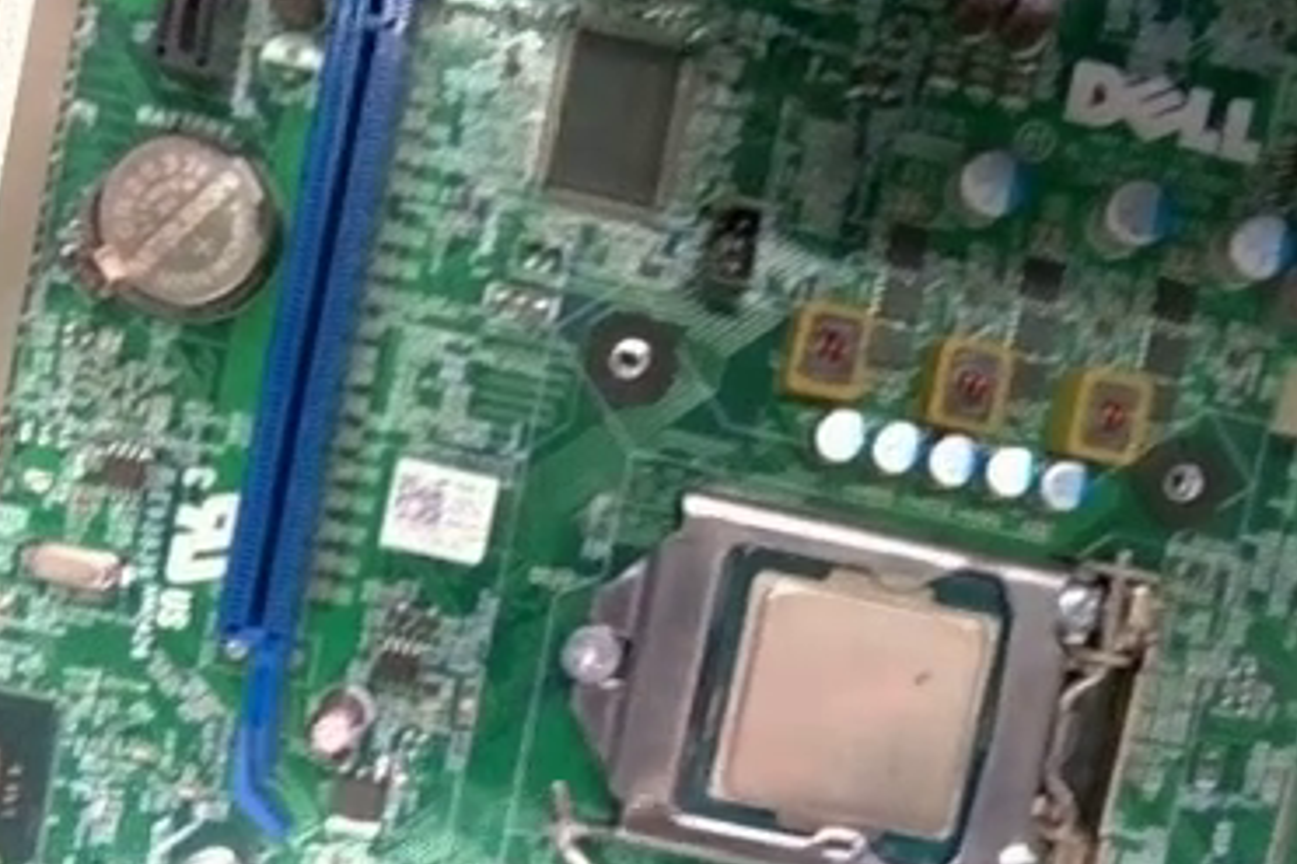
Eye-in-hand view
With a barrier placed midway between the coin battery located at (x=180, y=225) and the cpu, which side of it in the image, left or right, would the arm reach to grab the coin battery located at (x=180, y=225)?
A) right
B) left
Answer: B)
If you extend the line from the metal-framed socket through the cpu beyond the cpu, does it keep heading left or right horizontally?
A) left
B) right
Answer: A)
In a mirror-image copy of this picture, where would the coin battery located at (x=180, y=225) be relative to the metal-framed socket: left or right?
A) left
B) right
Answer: B)
